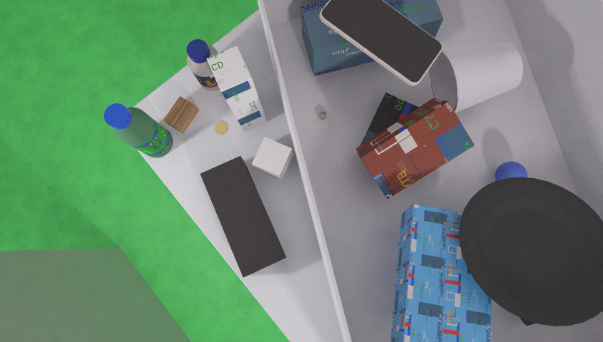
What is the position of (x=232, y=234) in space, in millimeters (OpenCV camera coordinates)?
(-97, 89, 586)

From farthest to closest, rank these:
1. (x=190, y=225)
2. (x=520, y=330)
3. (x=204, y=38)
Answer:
(x=204, y=38), (x=190, y=225), (x=520, y=330)

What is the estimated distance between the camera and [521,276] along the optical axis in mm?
473

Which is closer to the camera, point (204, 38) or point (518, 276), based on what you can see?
point (518, 276)

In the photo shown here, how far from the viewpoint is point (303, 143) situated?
2.113ft

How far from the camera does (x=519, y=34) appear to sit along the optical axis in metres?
0.665

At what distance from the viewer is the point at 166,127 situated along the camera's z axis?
65.6 cm

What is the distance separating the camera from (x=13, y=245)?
125.3 cm

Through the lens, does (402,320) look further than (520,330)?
No

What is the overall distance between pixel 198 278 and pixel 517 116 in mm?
955

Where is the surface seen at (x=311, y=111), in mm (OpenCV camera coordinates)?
(15, -94, 653)

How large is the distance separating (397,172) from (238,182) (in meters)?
0.225

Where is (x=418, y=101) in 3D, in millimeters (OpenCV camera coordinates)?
(185, -109, 653)

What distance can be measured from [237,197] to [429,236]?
0.268 metres

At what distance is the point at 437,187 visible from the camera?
62.9cm

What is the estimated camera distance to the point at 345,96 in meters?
0.656

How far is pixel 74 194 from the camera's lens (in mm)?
1276

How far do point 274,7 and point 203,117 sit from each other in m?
0.202

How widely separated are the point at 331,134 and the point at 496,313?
0.355 m

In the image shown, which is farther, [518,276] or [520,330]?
[520,330]

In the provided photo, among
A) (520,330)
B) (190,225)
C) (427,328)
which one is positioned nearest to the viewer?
(427,328)

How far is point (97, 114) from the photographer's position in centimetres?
132.0

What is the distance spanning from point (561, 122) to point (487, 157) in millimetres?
117
